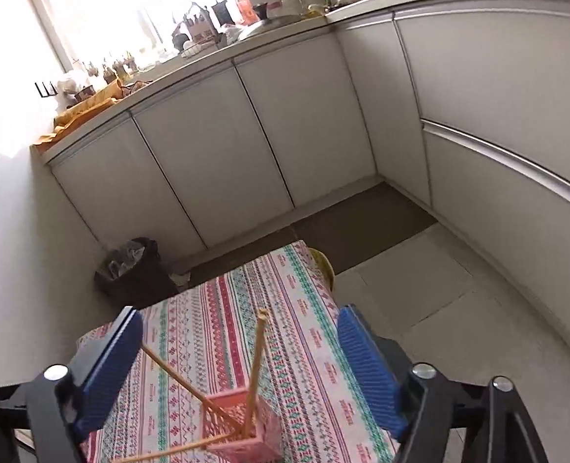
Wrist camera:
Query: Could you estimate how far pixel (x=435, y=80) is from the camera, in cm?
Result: 61.6 centimetres
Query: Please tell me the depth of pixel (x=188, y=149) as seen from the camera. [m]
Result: 1.003 metres
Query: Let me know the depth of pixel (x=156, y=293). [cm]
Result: 99.5 centimetres
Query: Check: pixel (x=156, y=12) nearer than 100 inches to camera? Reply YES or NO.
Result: YES
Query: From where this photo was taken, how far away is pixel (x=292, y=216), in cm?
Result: 125.4 centimetres
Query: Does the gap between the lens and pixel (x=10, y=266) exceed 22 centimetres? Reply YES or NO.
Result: YES
